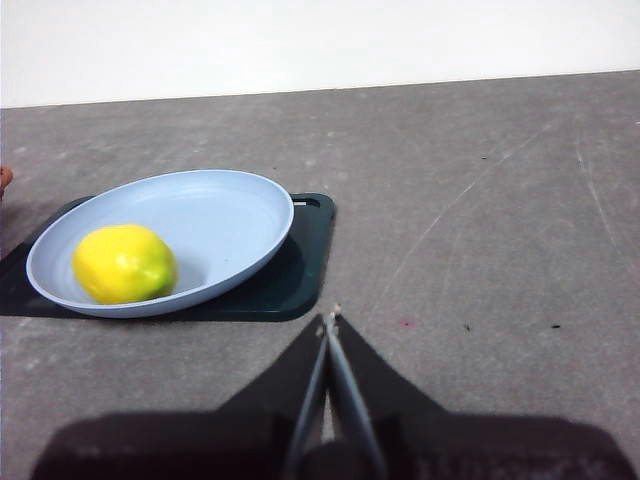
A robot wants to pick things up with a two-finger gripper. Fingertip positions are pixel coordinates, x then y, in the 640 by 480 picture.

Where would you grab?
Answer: [[26, 303], [89, 269]]

